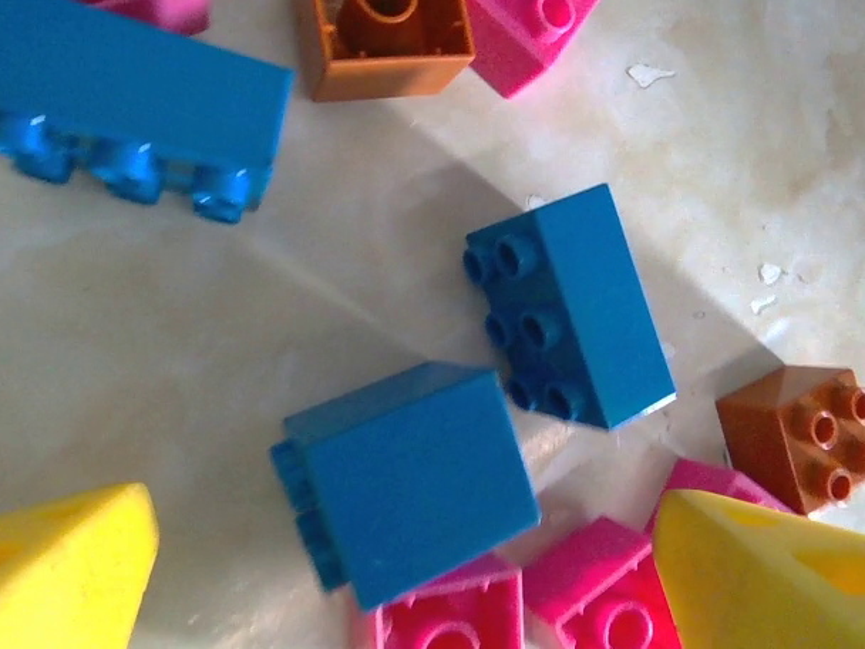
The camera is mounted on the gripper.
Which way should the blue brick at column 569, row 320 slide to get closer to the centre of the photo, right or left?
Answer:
Left
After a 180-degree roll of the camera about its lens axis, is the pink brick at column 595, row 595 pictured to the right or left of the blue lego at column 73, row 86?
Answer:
Left
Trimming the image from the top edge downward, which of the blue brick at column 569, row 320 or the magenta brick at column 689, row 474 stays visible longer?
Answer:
The magenta brick
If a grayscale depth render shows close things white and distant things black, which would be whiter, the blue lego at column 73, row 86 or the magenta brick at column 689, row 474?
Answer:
The blue lego
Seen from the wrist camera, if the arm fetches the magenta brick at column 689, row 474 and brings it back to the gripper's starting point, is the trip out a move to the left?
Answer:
No
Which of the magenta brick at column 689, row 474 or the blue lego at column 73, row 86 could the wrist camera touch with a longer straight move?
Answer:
The magenta brick
